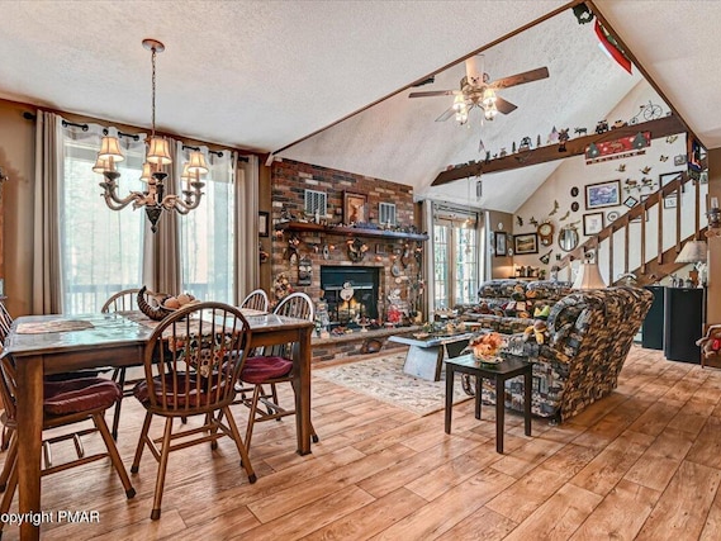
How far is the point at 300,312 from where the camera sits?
3085 millimetres

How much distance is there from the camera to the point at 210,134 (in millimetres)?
4169

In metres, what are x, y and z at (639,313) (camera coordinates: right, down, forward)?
(2.30, 0.36, 3.35)

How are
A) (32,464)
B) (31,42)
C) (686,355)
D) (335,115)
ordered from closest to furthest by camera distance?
(32,464) → (31,42) → (335,115) → (686,355)

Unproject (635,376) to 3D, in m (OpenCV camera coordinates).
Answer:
(2.87, 1.12, 4.24)

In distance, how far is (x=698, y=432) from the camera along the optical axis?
281 cm

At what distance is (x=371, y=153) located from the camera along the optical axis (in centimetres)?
569

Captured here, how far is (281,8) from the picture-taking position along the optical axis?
7.21ft

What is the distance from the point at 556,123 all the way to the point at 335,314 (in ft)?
17.2

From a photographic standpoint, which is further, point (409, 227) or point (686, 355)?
point (409, 227)

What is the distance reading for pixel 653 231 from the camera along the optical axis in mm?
7061

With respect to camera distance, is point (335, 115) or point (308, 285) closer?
point (335, 115)

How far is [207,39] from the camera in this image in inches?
97.4

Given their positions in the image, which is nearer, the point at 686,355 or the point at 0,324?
the point at 0,324

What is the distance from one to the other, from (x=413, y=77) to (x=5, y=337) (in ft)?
10.1

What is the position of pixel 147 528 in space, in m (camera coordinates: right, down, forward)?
(-0.94, 1.14, 1.69)

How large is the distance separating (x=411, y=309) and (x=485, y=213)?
3047mm

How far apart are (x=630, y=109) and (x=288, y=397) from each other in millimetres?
8094

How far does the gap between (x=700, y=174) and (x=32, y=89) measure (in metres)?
7.52

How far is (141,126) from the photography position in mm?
3925

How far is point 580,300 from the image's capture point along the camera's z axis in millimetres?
2775

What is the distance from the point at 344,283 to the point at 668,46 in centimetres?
423

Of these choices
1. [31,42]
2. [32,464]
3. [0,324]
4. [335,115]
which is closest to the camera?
[32,464]
